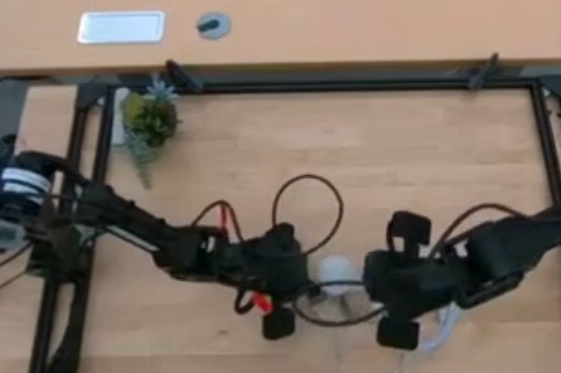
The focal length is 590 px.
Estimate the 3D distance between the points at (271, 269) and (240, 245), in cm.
5.8
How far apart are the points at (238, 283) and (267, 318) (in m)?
0.079
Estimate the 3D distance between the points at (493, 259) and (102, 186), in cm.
47.3
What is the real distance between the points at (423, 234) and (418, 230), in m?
0.011
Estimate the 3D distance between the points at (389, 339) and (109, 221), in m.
0.388
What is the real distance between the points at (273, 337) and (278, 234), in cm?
16.6
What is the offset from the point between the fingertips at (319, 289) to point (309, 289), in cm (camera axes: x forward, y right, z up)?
-2.5, -1.5, 0.5
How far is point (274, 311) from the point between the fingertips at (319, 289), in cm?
11.7
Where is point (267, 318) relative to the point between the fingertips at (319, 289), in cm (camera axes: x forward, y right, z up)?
-8.3, -8.1, -3.0
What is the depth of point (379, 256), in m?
0.761
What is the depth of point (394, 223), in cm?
82.7
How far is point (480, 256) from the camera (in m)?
0.669
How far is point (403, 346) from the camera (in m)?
0.781
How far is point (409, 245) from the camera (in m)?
0.826
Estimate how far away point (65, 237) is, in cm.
90.0
